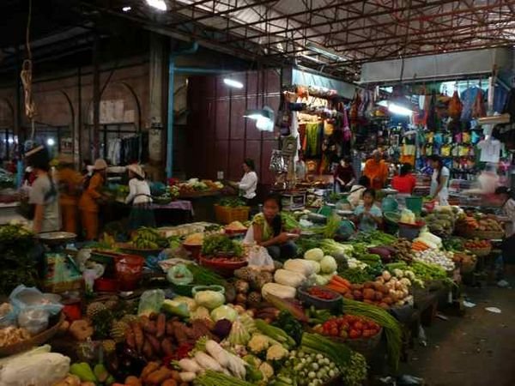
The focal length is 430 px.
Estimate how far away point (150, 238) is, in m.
4.90
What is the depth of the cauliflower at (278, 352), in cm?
289.3
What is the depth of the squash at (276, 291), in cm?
376.2
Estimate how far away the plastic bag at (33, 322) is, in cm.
268.2
